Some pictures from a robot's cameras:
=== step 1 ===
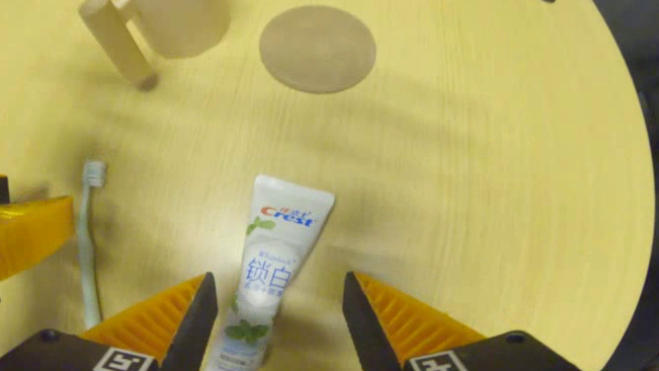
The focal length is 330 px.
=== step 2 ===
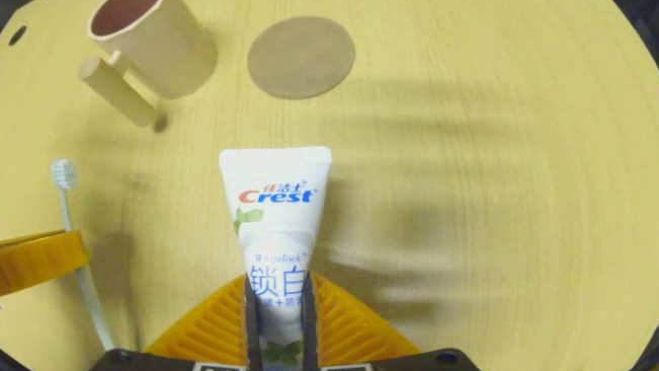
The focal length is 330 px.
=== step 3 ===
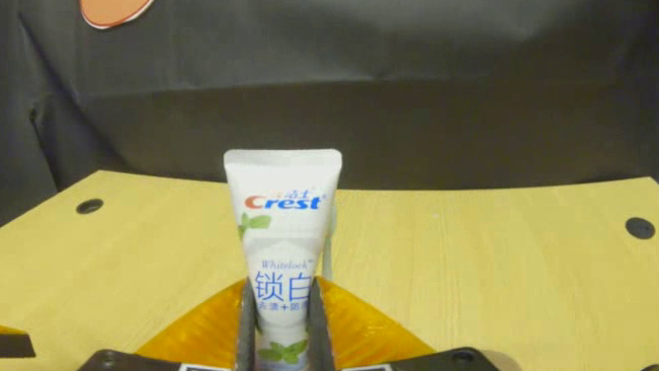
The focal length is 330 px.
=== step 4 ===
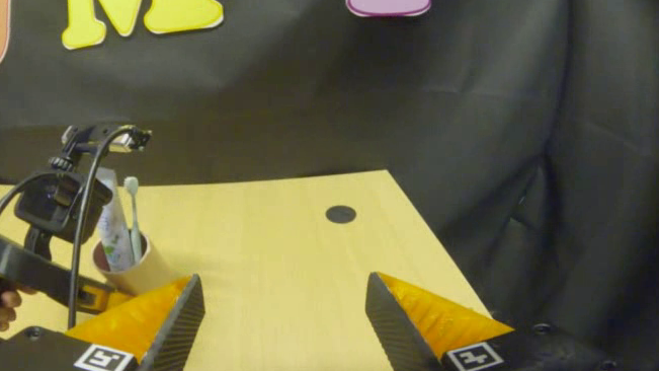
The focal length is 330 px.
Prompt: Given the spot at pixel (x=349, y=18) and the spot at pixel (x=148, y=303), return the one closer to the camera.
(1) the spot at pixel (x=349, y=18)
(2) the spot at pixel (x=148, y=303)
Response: 2

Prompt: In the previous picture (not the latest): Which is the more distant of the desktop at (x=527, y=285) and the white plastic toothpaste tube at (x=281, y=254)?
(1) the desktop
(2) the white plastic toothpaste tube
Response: 1

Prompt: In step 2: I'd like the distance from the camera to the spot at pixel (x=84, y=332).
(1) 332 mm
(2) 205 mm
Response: 2

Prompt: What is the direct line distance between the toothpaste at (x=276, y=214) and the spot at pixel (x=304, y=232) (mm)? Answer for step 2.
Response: 15 mm

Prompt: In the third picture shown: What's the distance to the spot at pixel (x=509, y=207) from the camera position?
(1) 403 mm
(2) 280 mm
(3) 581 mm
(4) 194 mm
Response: 1

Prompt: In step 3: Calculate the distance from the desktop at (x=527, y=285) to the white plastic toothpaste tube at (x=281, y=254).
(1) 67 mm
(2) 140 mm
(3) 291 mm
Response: 3

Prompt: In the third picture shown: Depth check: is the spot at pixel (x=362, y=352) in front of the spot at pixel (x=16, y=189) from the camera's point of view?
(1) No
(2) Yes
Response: 2

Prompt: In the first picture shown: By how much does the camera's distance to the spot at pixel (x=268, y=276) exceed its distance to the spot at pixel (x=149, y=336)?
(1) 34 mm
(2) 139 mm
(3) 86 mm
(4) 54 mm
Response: 3

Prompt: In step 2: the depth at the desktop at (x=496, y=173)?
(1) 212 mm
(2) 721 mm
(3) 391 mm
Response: 1

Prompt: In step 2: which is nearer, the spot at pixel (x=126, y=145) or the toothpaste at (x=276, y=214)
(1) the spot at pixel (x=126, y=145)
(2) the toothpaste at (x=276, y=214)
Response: 2

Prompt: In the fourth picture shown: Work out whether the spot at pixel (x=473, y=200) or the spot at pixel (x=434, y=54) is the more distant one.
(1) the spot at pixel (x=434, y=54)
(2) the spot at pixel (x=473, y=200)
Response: 2

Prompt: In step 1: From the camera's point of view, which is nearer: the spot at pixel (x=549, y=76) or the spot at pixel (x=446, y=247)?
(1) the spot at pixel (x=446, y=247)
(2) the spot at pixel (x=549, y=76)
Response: 1

